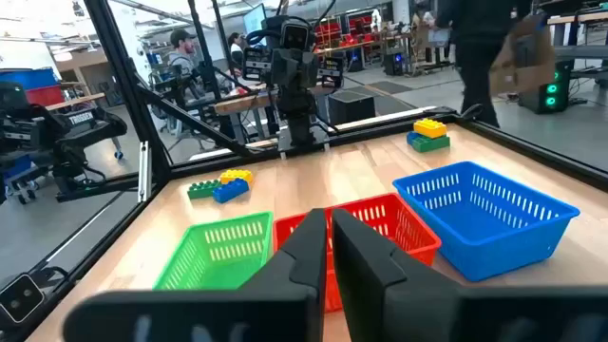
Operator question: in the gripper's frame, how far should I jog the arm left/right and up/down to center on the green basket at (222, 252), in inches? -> 4.5 in to the left / 7.3 in down.
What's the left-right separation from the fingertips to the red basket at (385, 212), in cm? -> 8.8 cm to the right.
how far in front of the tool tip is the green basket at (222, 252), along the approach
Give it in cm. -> 23.7 cm.
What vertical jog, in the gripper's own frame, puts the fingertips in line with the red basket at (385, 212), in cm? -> 12.4 cm down.
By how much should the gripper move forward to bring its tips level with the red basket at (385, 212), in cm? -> 23.1 cm.
